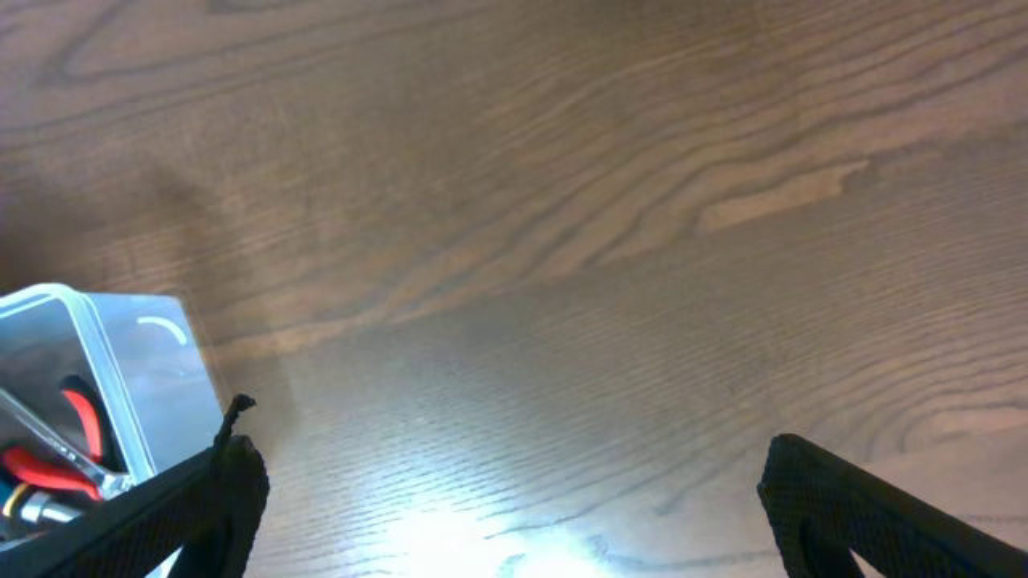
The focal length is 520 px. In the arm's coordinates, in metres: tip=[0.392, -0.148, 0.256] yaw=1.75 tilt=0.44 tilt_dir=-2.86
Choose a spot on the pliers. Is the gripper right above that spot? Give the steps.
Pliers: at (90, 479)
Where the gripper would land: (531, 342)
Offset right in the image ≈ -0.313 m
Offset up in the image ≈ -0.099 m
Image right, in the arm's axes = (cos(yaw), sin(yaw)) = (cos(1.75), sin(1.75)) = (-0.178, 0.984)
Image up, in the arm's axes = (-sin(yaw), cos(yaw)) = (-0.984, -0.178)
Move = offset right × image right + offset up × image up = -0.313 × (-0.178, 0.984) + (-0.099) × (-0.984, -0.178) = (0.153, -0.290) m
Target = tip + move = (0.392, -0.148) + (0.153, -0.290) = (0.545, -0.438) m
Length of the move = √(0.153² + (-0.290)²) = 0.328 m
Lined up (within 0.02 m)? 0.328 ≥ 0.02, so no
